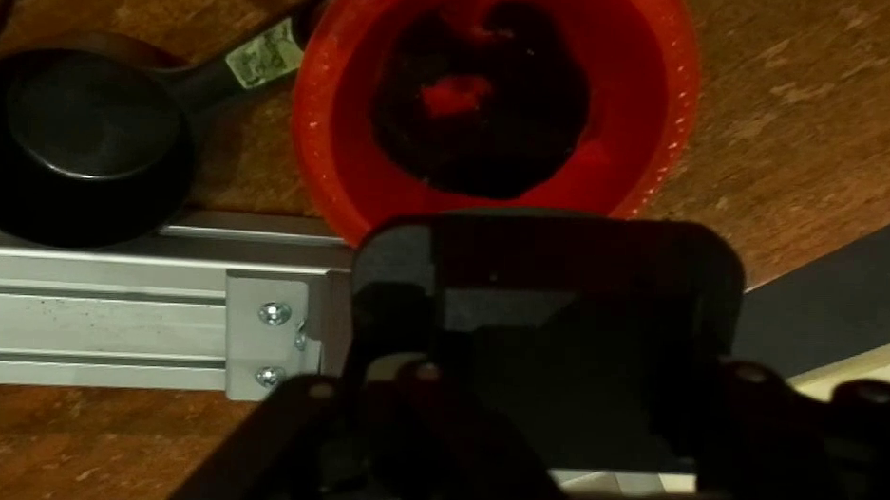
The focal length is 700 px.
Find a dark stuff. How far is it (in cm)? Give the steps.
Pixel: (522, 125)
Endpoints: (451, 192), (515, 0)
Apparent size = √((515 - 451)² + (192 - 0)²) = 202 px
Actual size ≈ 8.4 cm
Distance = focal length · actual size / apparent size = 700 · 8.4 / 202 = 29.1 cm
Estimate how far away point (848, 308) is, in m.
1.555
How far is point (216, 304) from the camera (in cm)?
29.9
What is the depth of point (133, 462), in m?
0.423
